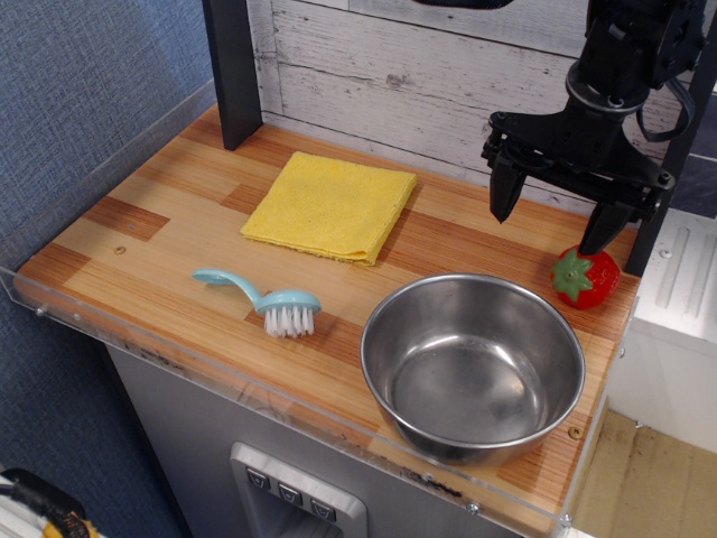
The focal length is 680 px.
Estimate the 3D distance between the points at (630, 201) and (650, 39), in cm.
9.7
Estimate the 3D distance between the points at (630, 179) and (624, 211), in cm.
1.8
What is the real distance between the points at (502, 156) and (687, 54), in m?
0.106
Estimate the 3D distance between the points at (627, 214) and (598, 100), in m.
0.074
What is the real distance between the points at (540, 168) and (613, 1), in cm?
9.7
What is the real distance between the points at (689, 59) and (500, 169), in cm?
11.1
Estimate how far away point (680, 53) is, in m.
0.308
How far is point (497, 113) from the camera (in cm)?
38.4
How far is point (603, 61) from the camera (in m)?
0.318
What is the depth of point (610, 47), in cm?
31.1
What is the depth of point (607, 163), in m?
0.365
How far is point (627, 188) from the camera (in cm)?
37.0
